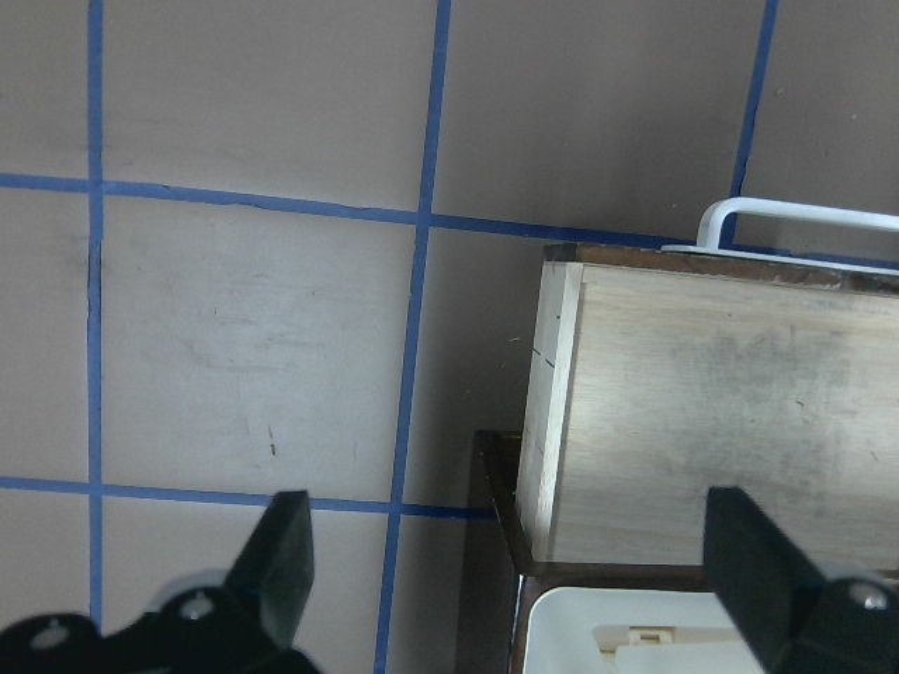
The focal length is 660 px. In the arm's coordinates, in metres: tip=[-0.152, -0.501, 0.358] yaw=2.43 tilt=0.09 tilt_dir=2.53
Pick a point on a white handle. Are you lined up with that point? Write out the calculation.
White handle: at (740, 204)
Going straight down, the gripper lands at: (444, 295)
Error right in the image ≈ 0.156 m
Error up in the image ≈ 0.067 m
Image right, in the arm's axes = (cos(yaw), sin(yaw)) = (cos(2.43), sin(2.43)) = (-0.757, 0.653)
Image up, in the arm's axes = (-sin(yaw), cos(yaw)) = (-0.653, -0.757)
Move = error right × image right + error up × image up = 0.156 × (-0.757, 0.653) + 0.067 × (-0.653, -0.757) = (-0.162, 0.051) m
New position = tip + move = (-0.152, -0.501) + (-0.162, 0.051) = (-0.314, -0.450) m
Distance to move = √((-0.162)² + 0.051²) = 0.170 m
Lined up (within 0.02 m)? 0.170 ≥ 0.02, so no
